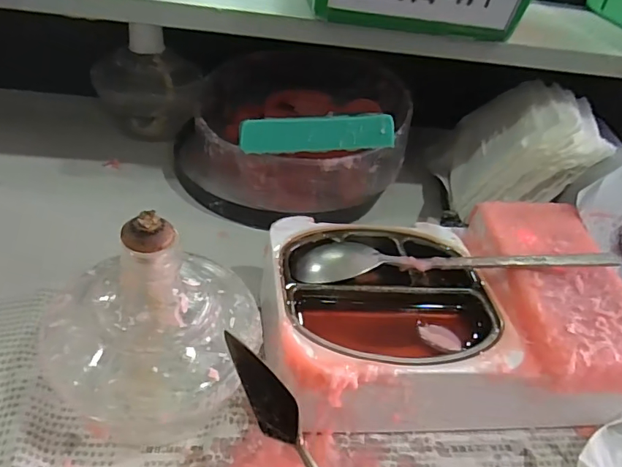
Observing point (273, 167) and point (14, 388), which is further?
point (273, 167)

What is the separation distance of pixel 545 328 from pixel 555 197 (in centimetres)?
14.9

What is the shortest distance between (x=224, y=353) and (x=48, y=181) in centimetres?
25.7

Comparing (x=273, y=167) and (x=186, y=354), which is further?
(x=273, y=167)

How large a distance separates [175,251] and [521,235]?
0.202 meters

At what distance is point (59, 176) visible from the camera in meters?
0.370

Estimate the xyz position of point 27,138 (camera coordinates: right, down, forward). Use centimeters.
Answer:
(-31.3, -10.5, 50.9)

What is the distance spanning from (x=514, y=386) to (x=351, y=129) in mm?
191

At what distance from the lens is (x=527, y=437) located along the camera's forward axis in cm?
26.0

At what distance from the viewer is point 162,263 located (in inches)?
7.31

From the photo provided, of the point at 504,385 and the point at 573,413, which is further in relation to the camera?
the point at 573,413

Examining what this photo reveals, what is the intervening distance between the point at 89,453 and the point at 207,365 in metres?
0.077

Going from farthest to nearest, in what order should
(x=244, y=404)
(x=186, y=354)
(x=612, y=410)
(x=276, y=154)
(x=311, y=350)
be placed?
(x=276, y=154)
(x=612, y=410)
(x=244, y=404)
(x=311, y=350)
(x=186, y=354)

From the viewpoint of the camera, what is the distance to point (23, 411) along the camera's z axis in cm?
20.8

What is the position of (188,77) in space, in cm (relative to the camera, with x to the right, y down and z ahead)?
(-11.3, -14.3, 43.3)

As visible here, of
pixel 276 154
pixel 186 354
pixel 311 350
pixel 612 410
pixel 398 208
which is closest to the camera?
pixel 186 354

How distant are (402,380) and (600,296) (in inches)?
4.80

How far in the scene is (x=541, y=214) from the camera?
0.302m

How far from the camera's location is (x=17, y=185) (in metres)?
0.356

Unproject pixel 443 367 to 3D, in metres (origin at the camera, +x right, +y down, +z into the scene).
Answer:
(0.059, 0.060, 0.219)

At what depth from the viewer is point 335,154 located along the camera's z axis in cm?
34.1

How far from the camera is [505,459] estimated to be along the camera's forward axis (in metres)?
0.249

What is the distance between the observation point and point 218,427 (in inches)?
9.00
